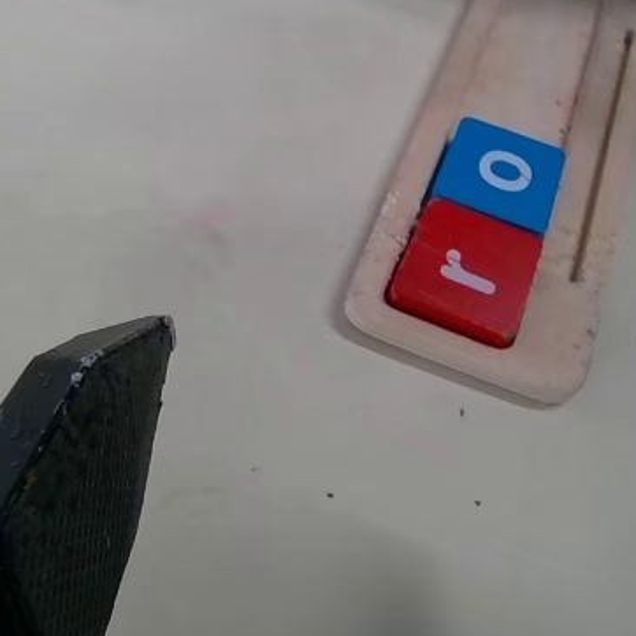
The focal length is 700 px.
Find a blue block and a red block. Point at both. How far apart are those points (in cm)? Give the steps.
Blue block: pixel (501, 174), depth ≈ 17.3 cm
Red block: pixel (466, 267), depth ≈ 15.8 cm
Difference in the image plane ≈ 2.6 cm
Depth difference = 17.3 - 15.8 = 1.5 cm
Distance = √(difference in the image plane² + depth difference²) = √(2.6² + 1.5²) = 3.0 cm
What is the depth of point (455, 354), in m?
0.152
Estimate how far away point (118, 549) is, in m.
0.079
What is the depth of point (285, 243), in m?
0.171
